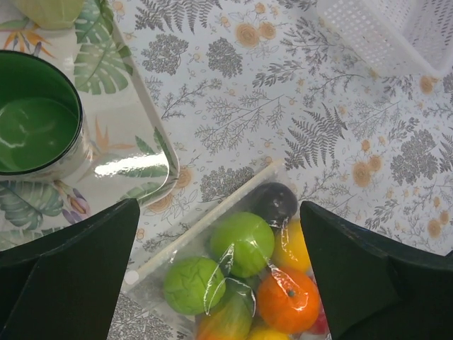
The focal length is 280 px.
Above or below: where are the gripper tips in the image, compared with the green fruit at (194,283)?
above
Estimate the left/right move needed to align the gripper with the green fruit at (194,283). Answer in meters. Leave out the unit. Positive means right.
-0.029
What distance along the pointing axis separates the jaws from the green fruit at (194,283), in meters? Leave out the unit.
0.021
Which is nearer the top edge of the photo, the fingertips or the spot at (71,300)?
the fingertips
